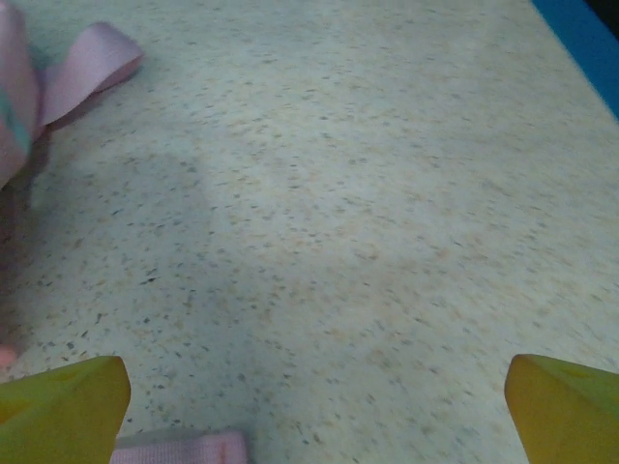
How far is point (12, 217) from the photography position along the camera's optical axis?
0.195 m

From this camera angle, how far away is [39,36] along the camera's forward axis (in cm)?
26.7

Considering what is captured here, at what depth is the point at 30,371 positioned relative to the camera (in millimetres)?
160

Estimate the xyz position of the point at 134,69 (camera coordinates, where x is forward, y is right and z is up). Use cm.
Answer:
(24.8, -11.6, 11.0)

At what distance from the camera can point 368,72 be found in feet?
0.897

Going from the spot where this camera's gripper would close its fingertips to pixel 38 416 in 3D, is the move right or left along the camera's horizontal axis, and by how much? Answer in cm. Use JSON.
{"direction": "left", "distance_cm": 4.9}

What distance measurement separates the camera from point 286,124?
0.242 metres

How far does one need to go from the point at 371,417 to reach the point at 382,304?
0.052 meters

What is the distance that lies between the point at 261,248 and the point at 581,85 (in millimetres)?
276

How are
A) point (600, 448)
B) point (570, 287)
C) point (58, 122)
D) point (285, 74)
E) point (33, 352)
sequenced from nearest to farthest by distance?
point (600, 448)
point (33, 352)
point (570, 287)
point (58, 122)
point (285, 74)

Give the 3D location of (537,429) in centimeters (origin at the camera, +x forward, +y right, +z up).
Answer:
(8.2, 4.9, -4.2)

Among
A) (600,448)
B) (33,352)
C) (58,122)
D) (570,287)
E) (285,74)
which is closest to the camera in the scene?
(600,448)

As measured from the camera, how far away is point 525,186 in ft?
0.758

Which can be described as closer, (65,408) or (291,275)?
(65,408)

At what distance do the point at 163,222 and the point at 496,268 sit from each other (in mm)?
179

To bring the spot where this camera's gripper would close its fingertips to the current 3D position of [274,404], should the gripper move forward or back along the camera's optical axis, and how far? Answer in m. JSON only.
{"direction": "forward", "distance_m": 0.068}

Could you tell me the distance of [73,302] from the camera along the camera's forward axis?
17.6 cm

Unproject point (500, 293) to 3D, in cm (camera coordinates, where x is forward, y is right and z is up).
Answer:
(19.4, 9.8, -3.0)

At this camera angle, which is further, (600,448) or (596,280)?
(596,280)

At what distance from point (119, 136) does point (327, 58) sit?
15.5 centimetres

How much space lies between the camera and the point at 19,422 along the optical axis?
0.205 feet

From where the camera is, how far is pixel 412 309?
18.6 centimetres

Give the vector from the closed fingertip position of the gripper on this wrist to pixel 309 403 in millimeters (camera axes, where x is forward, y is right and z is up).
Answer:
(69, -2, -37)

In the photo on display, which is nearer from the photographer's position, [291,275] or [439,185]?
[291,275]

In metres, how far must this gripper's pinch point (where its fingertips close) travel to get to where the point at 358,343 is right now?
0.087

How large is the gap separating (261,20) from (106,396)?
294 mm

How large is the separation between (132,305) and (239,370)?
6.0 centimetres
